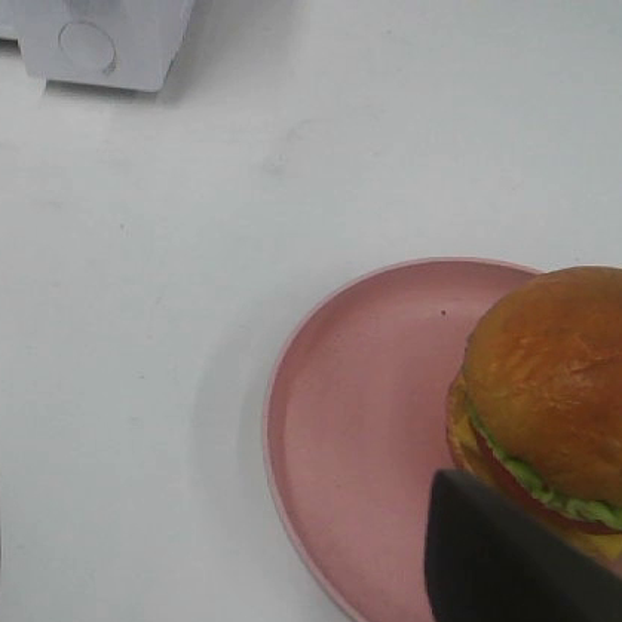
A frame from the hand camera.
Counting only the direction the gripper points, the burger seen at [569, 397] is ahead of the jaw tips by 0.147 m.
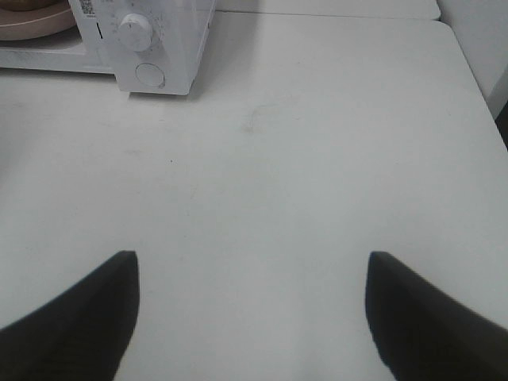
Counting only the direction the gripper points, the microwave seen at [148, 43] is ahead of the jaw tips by 0.367 m.
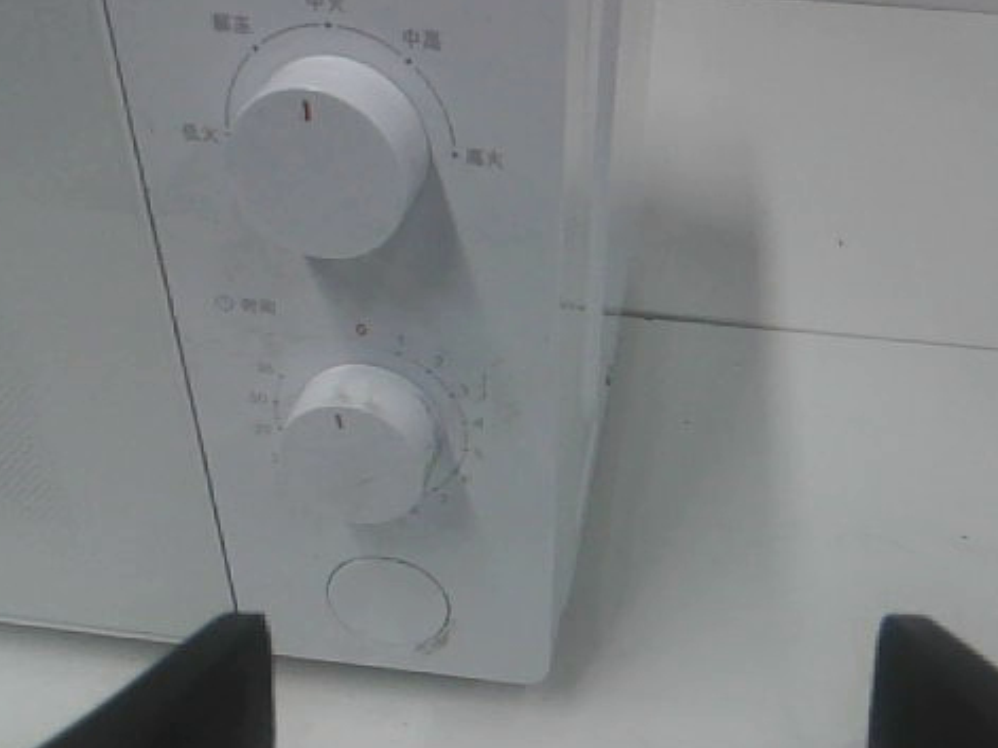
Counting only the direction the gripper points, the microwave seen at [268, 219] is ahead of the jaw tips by 0.116 m.
